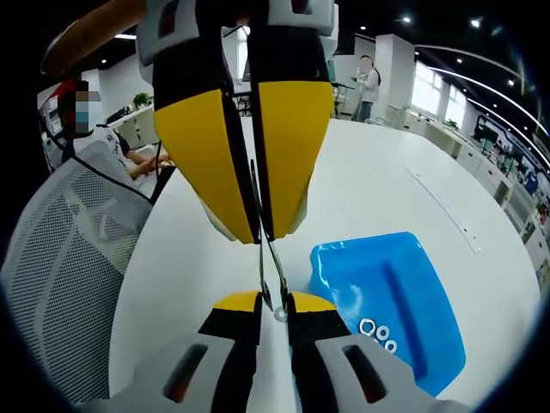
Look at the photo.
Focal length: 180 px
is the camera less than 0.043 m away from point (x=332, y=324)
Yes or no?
no
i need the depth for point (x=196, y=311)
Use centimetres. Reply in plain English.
In camera coordinates, point (x=196, y=311) has a depth of 14.5 cm.
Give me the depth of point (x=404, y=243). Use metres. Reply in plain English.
In camera coordinates, point (x=404, y=243) has a depth of 0.157 m.
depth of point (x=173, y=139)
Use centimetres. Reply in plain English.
The camera sees point (x=173, y=139) at a depth of 4.2 cm.
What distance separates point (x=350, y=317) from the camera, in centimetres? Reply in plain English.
The z-distance from the camera to point (x=350, y=317) is 14.2 cm.
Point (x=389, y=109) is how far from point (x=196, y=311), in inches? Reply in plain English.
As the crow flies, point (x=196, y=311) to point (x=389, y=109) is 159.3 in.
